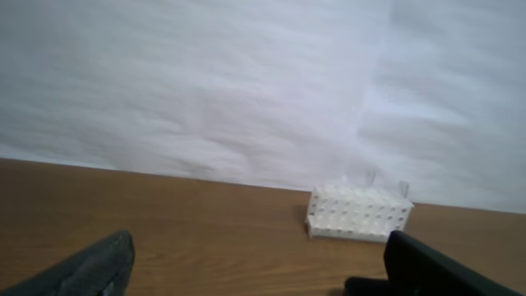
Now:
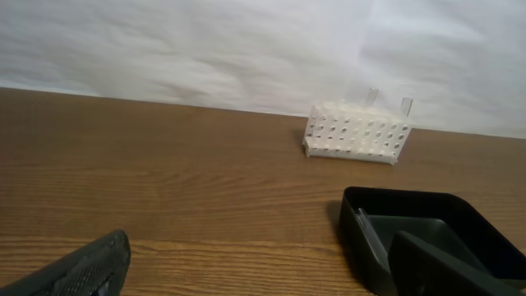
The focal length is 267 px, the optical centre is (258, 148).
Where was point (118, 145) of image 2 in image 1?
[128, 224]
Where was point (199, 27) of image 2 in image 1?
[210, 111]
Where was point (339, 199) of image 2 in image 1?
[341, 287]
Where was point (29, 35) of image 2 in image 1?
[60, 117]
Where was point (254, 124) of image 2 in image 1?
[258, 200]
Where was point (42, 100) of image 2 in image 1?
[61, 174]
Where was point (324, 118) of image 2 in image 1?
[325, 201]
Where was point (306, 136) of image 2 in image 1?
[309, 215]
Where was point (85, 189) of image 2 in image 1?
hidden
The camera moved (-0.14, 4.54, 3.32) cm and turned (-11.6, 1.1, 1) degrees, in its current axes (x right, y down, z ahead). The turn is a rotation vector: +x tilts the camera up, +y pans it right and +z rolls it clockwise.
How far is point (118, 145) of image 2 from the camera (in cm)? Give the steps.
Match in image 1: (128, 224)
Lens distortion: small
Without the rotation = (128, 224) rotated by (11.6, -1.1, -1) degrees = (127, 171)
Disparity in y = 171 − 145 = 26 px
Pixels from centre = 171 − 148 = 23 px
Depth = (focal length × move down − pixels from centre × move ahead) ÷ disparity = (267 × 4.54 − 23 × 3.32) ÷ 26 = (1212.18 − 76.36) ÷ 26 = 1135.82 ÷ 26 = 43.7 cm
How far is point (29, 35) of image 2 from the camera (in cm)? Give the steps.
Match in image 1: (60, 117)
Lens distortion: small
Without the rotation = (60, 117) rotated by (11.6, -1.1, -1) degrees = (42, 63)
Disparity in y = 63 − 35 = 28 px
Pixels from centre = 63 − 148 = -85 px
Depth = (focal length × move down − pixels from centre × move ahead) ÷ disparity = (267 × 4.54 − (-85) × 3.32) ÷ 28 = (1212.18 − (-282.2)) ÷ 28 = 1494.38 ÷ 28 = 53.4 cm
